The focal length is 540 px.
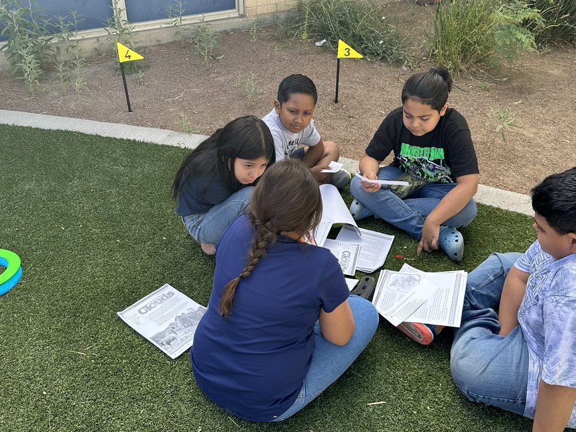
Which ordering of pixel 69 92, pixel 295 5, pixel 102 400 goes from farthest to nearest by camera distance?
pixel 295 5
pixel 69 92
pixel 102 400

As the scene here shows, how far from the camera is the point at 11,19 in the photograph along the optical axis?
546cm

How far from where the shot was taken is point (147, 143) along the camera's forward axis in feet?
14.0

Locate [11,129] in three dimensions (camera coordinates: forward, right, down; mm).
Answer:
(4470, -2333, -735)

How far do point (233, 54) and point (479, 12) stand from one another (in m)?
2.78

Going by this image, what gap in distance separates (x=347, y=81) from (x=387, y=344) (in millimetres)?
3693

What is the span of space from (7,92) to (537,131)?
16.4 ft

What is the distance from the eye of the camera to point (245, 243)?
1880 millimetres

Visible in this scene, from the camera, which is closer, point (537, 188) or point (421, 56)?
point (537, 188)

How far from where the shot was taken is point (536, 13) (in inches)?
218

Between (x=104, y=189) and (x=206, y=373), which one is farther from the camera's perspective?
(x=104, y=189)

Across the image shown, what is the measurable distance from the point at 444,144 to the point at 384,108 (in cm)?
212

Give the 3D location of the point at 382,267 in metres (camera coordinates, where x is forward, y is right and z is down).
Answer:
(3.05, 0.53, 0.29)

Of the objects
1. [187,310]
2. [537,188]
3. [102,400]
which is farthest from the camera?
[187,310]

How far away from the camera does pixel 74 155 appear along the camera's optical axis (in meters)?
4.08

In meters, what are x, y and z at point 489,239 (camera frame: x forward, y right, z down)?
(3.24, 1.20, 0.14)

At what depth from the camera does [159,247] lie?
316cm

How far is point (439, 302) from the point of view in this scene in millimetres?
2570

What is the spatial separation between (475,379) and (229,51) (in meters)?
5.23

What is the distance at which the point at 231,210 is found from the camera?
290cm

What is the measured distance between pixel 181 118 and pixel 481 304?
322 cm

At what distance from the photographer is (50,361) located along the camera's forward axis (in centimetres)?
243

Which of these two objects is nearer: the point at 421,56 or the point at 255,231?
the point at 255,231
